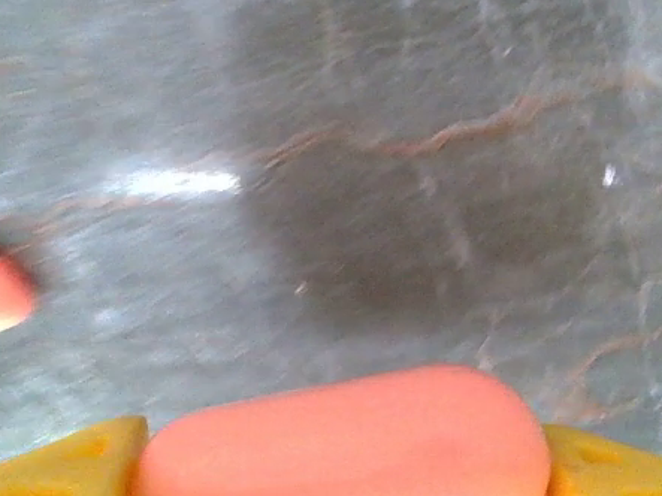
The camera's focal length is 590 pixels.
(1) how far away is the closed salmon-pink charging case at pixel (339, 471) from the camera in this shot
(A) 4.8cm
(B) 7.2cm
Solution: (B)
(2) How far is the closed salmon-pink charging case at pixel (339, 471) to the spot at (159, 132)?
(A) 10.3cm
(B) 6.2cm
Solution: (B)
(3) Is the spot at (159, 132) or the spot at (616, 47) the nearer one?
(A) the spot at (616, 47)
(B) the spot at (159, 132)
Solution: (A)
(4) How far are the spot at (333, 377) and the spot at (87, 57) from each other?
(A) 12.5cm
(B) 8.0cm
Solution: (B)
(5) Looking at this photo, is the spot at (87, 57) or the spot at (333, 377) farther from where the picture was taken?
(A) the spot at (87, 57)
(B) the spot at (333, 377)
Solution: (B)
